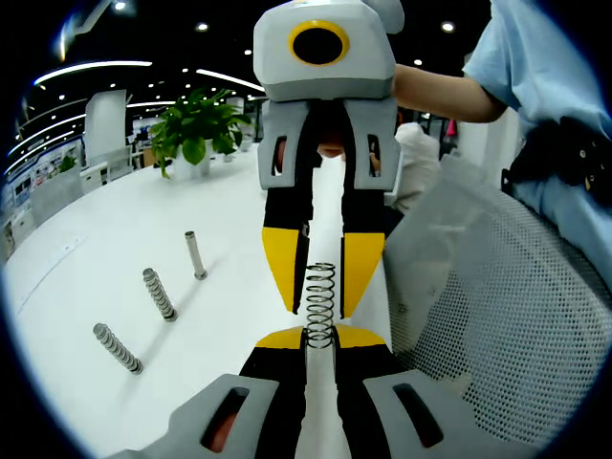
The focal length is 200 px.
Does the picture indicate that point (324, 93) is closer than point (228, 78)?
Yes

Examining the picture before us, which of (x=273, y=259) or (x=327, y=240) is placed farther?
(x=327, y=240)

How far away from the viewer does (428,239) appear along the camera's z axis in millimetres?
235

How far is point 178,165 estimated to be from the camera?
52.6 centimetres

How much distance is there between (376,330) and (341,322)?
0.035 m

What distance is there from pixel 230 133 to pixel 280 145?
61.5cm

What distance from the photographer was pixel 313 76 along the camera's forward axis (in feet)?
0.280

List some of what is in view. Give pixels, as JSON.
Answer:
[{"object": "spring", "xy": [319, 292]}]

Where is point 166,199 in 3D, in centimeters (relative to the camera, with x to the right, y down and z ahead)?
(-38.2, -8.5, 41.9)

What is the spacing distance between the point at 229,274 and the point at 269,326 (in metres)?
0.089

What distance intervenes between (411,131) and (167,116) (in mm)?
898

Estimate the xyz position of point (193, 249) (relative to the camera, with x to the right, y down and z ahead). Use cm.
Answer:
(-13.3, 1.8, 19.4)

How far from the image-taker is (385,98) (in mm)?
99

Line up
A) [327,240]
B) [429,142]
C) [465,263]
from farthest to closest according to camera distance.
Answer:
[429,142] → [327,240] → [465,263]

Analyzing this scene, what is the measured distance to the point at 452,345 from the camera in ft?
0.462

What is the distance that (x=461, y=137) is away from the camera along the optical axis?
1.727 m

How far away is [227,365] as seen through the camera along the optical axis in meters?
0.128

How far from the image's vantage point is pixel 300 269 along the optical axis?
0.111 metres
